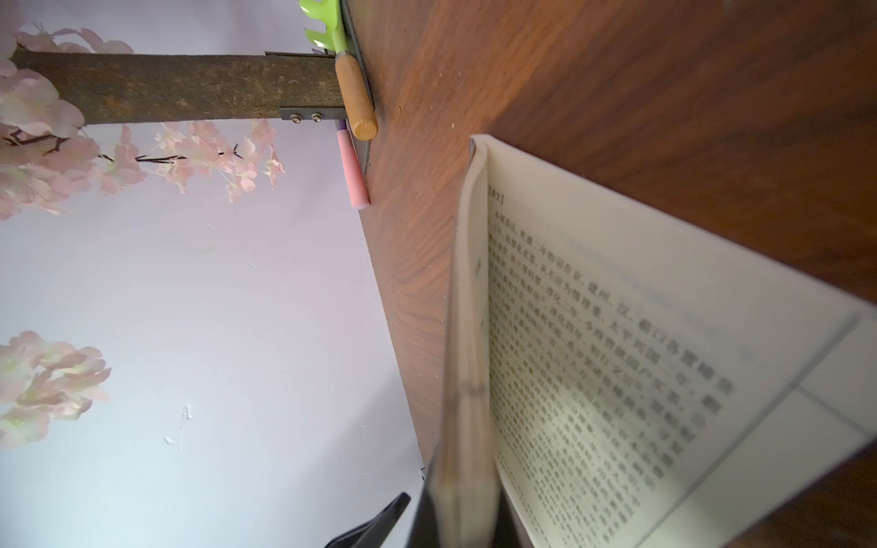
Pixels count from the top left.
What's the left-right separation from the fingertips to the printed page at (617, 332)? I'd say 5.1 cm to the right.
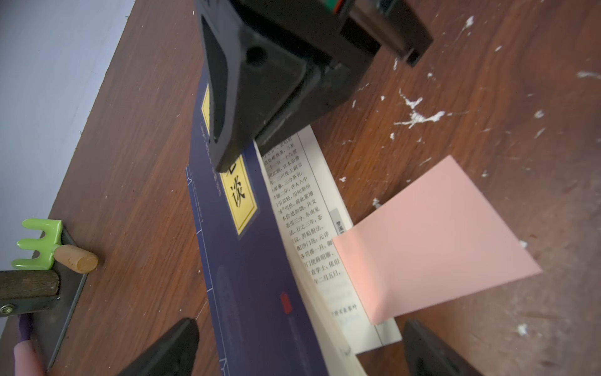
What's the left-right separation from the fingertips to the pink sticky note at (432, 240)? I'd say 7.3 cm to the right.
